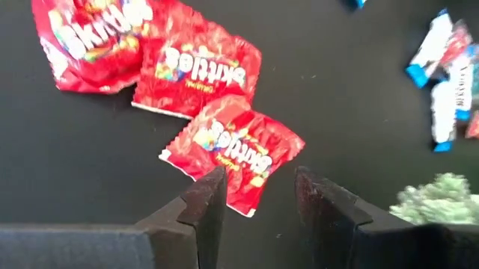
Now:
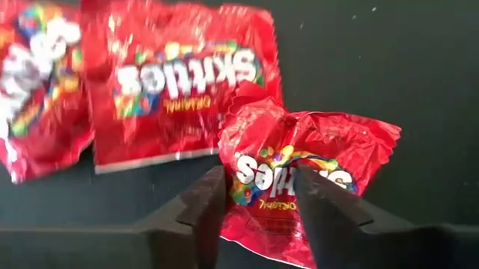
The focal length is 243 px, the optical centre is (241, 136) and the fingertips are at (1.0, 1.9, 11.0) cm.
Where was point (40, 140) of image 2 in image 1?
[101, 70]
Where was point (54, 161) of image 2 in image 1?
[99, 87]
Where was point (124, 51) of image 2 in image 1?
[175, 38]
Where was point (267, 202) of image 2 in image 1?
[222, 156]
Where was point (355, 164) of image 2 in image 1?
[276, 155]
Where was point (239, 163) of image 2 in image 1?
[213, 124]
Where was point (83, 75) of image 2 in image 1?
[147, 41]
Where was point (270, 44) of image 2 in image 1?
[255, 71]
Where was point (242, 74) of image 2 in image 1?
[235, 82]
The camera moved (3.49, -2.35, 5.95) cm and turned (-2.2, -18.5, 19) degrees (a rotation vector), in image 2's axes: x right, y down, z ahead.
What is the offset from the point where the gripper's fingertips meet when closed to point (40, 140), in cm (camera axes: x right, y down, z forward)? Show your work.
Same point in image 1: (101, 70)
Lens distortion: small
With the camera's turn undone = (101, 70) rotated by (2.2, 18.5, -19) degrees = (177, 101)
Disparity in x = 177 - 40 = 137 px
Pixels from centre = 177 - 241 = -64 px
Depth = (focal length * move right - pixels from centre * move ahead) / disparity = (243 * 3.49 - (-64) * 5.95) / 137 = (848.07 - (-380.8)) / 137 = 1228.87 / 137 = 9.0 cm
Right of the camera = (x - centre x) * depth / focal length = (40 - 241) * 9.0 / 243 = -7.4 cm
Down from the camera = (y - centre y) * depth / focal length = (140 - 136) * 9.0 / 243 = 0.1 cm
Offset = (right, down, depth) - fingertips = (-7.4, 0.1, 9.0) - (1.0, 1.9, 11.0) = (-8.4, -1.8, -2.0) cm
Would the fingertips close on that exact spot? no
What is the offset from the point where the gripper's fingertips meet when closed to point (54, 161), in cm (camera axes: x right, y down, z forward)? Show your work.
Same point in image 1: (99, 87)
Lens distortion: small
With the camera's turn undone = (99, 87) rotated by (2.2, 18.5, -19) degrees = (180, 115)
Disparity in x = 180 - 54 = 126 px
Pixels from centre = 180 - 241 = -61 px
Depth = (focal length * move right - pixels from centre * move ahead) / disparity = (243 * 3.49 - (-61) * 5.95) / 126 = (848.07 - (-362.95)) / 126 = 1211.02 / 126 = 9.6 cm
Right of the camera = (x - centre x) * depth / focal length = (54 - 241) * 9.6 / 243 = -7.4 cm
Down from the camera = (y - centre y) * depth / focal length = (161 - 136) * 9.6 / 243 = 1.0 cm
Offset = (right, down, depth) - fingertips = (-7.4, 1.0, 9.6) - (1.0, 1.9, 11.0) = (-8.4, -0.9, -1.4) cm
Would the fingertips close on that exact spot? no
